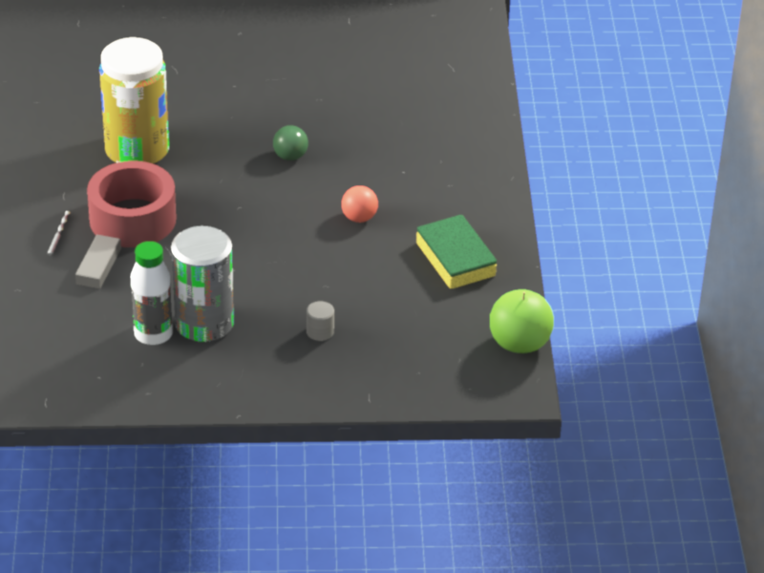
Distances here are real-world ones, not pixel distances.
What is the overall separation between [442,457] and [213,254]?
0.907m

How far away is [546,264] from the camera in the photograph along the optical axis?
12.608ft

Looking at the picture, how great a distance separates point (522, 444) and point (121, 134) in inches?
34.49

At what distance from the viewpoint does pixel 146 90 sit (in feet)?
9.607

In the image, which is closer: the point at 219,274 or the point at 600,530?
the point at 219,274

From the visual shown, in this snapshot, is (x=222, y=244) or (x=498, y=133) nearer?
(x=222, y=244)

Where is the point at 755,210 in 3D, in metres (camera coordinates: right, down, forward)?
(0.496, -0.101, 3.282)

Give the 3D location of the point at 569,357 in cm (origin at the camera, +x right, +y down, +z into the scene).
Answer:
(28.0, 10.6, 368.5)

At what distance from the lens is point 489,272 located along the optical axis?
2.862 meters

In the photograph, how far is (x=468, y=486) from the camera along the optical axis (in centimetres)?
348.3

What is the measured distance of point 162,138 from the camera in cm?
299.6

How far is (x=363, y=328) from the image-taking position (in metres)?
2.801

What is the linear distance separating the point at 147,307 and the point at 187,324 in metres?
0.052

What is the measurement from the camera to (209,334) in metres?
2.766

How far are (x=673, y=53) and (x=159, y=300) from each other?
5.751 feet

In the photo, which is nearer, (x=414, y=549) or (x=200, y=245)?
(x=200, y=245)

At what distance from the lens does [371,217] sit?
293.0 centimetres
